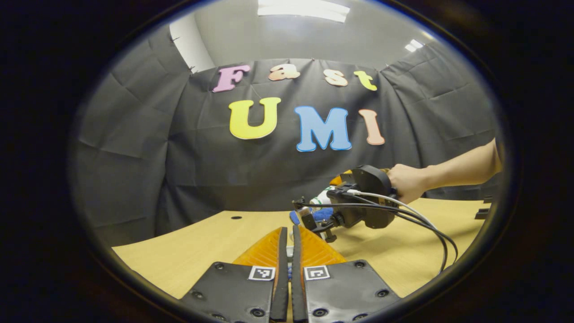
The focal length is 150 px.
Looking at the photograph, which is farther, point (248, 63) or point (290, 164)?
point (248, 63)

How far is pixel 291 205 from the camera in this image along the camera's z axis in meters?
0.816

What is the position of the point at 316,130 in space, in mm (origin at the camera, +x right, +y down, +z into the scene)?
(183, -248, 855)

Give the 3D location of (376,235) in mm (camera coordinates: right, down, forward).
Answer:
(275, 248, 328)

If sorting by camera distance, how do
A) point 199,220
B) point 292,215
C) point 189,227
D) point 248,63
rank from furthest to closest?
point 248,63
point 199,220
point 292,215
point 189,227

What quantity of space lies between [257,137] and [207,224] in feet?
1.978

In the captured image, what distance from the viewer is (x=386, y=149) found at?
2.802 feet

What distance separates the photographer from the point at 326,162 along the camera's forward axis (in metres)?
0.834

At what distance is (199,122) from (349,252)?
1.121 m

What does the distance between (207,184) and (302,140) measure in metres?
0.658

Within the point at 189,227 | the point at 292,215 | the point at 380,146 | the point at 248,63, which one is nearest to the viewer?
the point at 189,227

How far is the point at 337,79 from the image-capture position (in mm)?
944

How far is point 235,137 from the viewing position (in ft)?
2.697

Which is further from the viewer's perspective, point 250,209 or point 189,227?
point 250,209

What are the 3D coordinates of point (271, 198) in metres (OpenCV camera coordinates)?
(-0.092, 0.222, 0.818)

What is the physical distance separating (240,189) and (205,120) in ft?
1.965

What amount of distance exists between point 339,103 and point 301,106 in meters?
0.296

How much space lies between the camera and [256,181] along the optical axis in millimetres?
804

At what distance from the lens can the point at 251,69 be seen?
3.118ft

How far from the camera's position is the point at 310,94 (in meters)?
0.904

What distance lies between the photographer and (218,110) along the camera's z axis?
2.801 ft

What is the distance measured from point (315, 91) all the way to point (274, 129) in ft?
1.546

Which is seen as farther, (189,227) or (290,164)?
(290,164)
